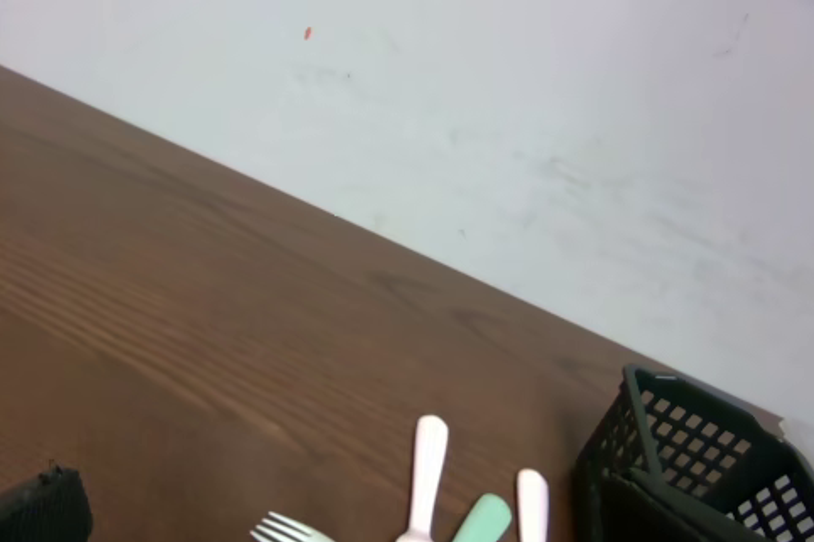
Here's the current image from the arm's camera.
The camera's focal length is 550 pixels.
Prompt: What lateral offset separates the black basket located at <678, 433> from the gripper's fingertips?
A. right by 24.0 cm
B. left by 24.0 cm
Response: A. right by 24.0 cm

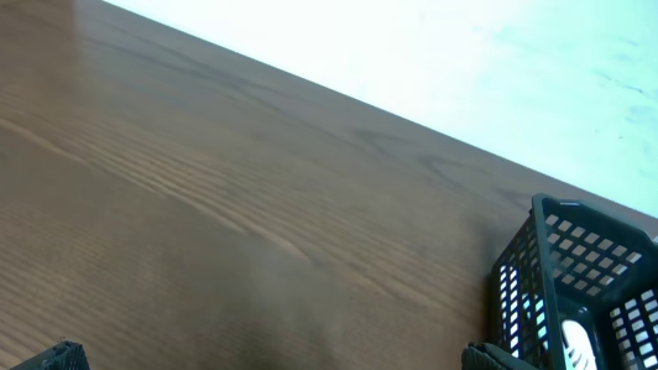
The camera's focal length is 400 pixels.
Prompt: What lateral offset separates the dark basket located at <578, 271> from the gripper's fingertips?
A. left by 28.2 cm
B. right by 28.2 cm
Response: B. right by 28.2 cm

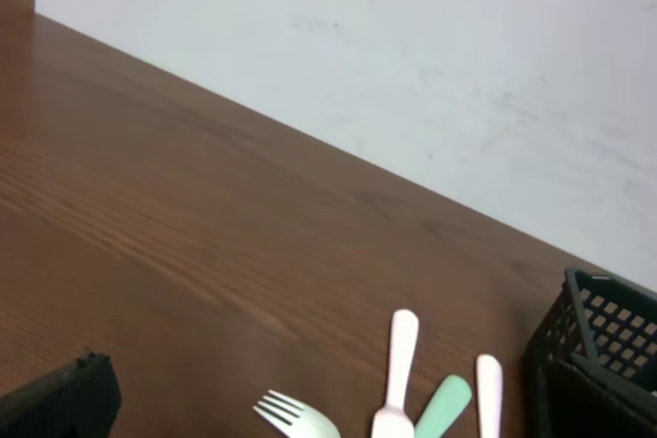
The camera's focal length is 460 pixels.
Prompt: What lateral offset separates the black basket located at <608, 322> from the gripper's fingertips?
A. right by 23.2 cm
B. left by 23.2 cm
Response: A. right by 23.2 cm

